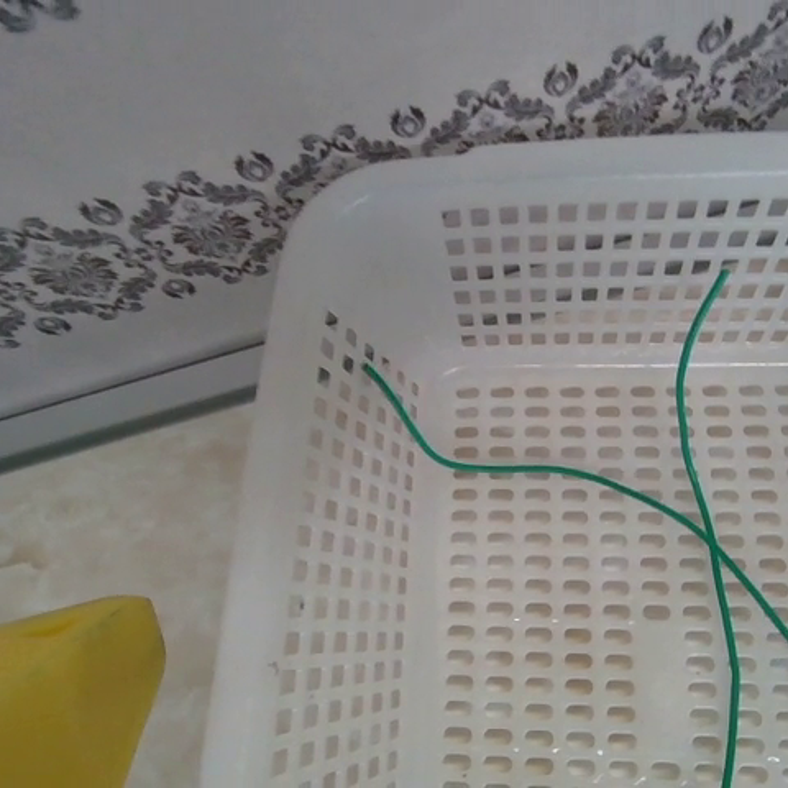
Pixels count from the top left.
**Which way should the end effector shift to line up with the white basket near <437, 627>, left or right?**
left

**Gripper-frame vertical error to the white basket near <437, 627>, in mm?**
down: 127

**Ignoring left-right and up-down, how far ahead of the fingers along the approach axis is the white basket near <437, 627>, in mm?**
126

